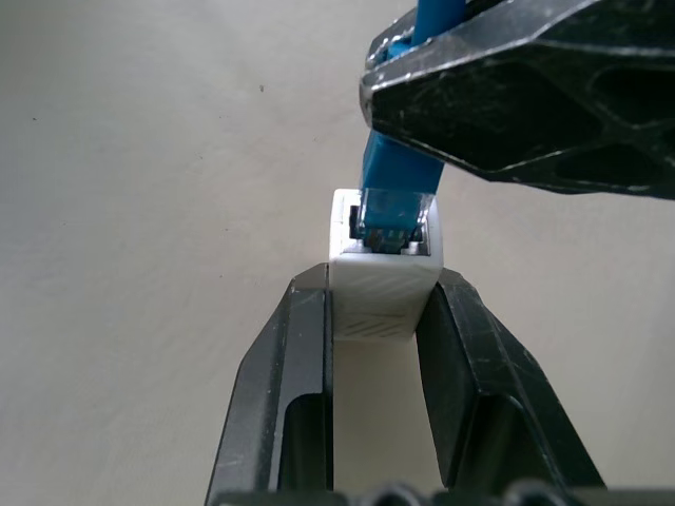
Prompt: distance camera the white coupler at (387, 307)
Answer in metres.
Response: 0.086 metres

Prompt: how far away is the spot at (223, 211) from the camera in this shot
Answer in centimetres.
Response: 10.8 centimetres

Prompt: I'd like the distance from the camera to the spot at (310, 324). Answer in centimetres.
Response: 7.2 centimetres

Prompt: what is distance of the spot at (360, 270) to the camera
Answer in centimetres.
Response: 7.9 centimetres

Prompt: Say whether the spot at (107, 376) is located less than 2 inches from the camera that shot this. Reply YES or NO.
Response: NO

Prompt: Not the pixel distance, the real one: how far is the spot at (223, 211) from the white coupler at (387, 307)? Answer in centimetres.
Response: 5.0 centimetres

